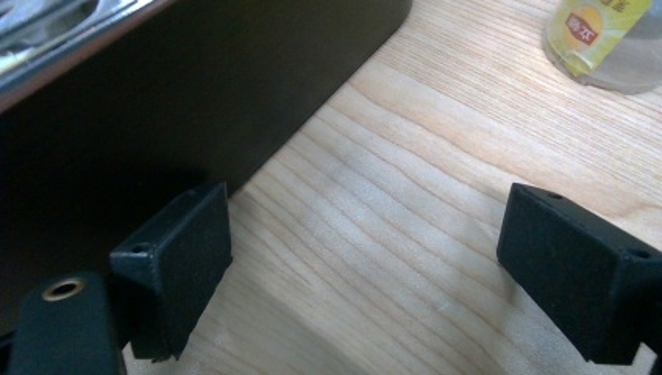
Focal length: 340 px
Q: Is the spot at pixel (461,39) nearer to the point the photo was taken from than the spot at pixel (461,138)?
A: no
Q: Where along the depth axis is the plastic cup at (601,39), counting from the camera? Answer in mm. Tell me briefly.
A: Approximately 117 mm.
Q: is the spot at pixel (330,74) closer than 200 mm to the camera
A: yes
